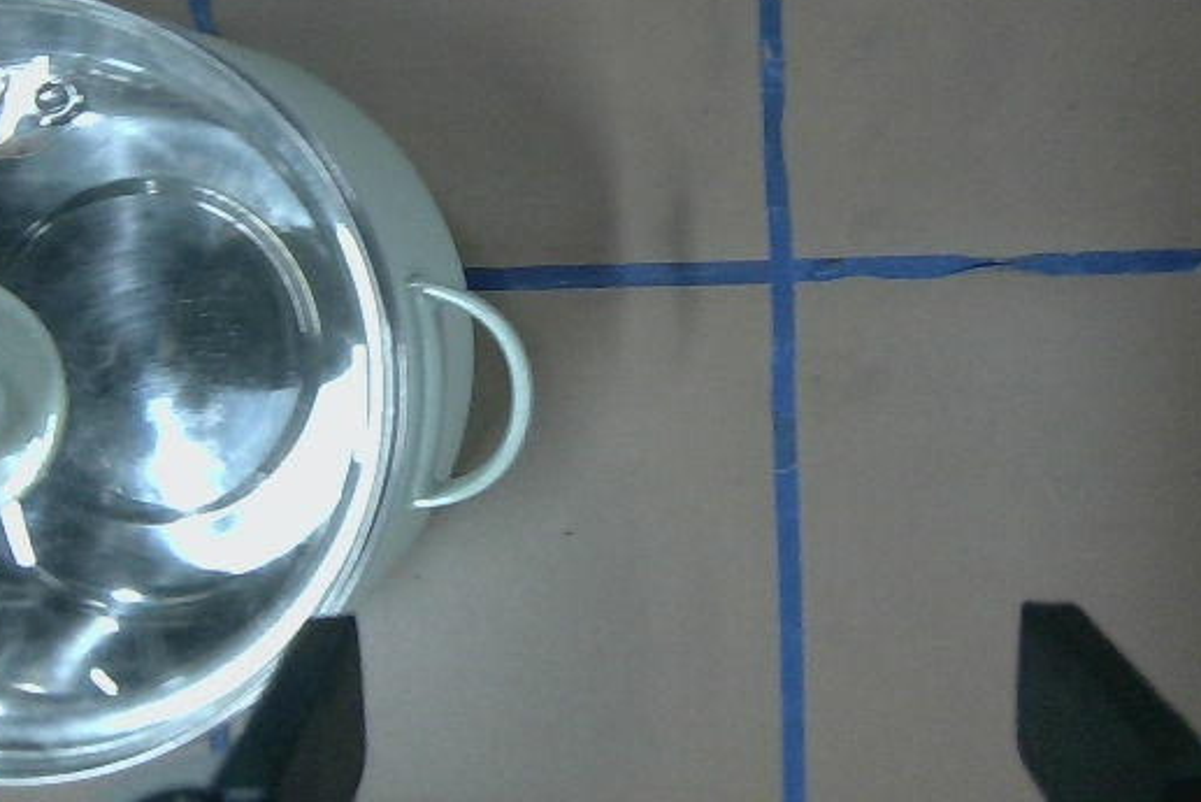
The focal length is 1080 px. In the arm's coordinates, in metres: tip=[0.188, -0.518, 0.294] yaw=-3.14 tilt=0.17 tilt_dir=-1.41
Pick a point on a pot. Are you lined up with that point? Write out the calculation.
Pot: pixel (166, 314)
Where the gripper would land: (653, 418)
Error right in the image ≈ -0.188 m
Error up in the image ≈ 0.048 m
Image right, in the arm's axes = (cos(yaw), sin(yaw)) = (cos(-3.14), sin(-3.14)) = (-1.000, -0.002)
Image up, in the arm's axes = (-sin(yaw), cos(yaw)) = (0.002, -1.000)
Move = error right × image right + error up × image up = -0.188 × (-1.000, -0.002) + 0.048 × (0.002, -1.000) = (0.188, -0.048) m
Target = tip + move = (0.188, -0.518) + (0.188, -0.048) = (0.376, -0.566) m
Distance to move = √(0.188² + (-0.048)²) = 0.194 m
Lined up (within 0.02 m)? 0.194 ≥ 0.02, so no
